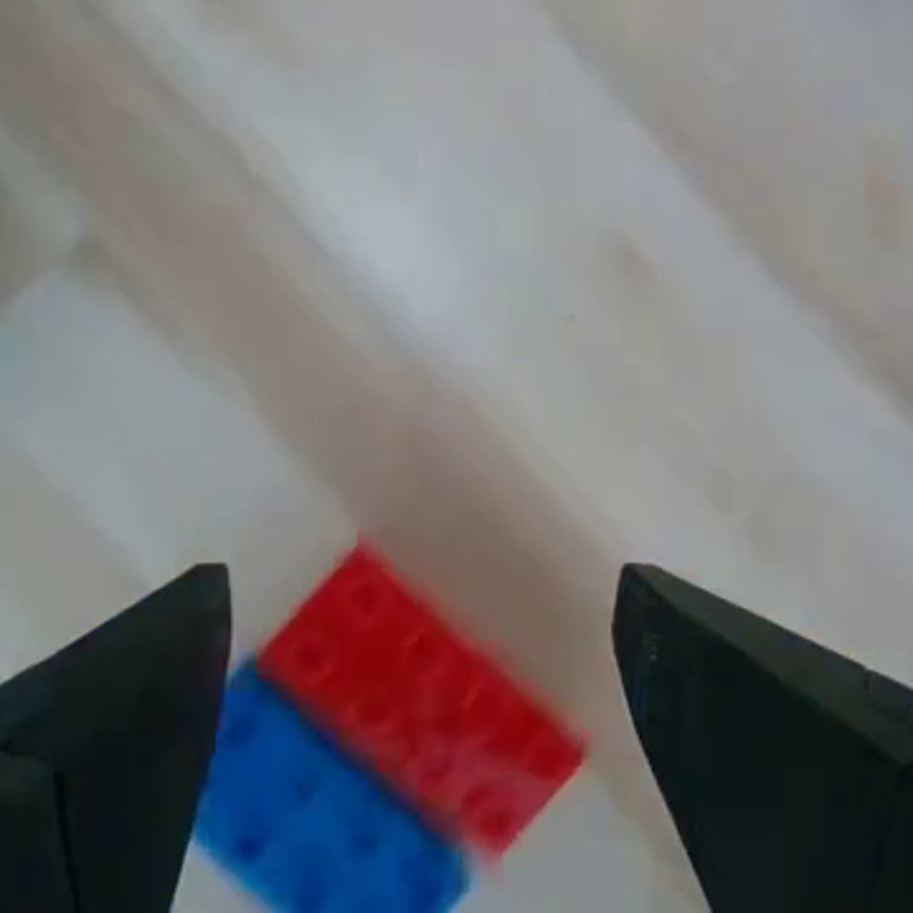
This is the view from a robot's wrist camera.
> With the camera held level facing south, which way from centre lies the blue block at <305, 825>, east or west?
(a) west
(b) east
(b) east
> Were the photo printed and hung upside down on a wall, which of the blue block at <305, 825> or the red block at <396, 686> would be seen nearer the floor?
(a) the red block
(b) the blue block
(a) the red block
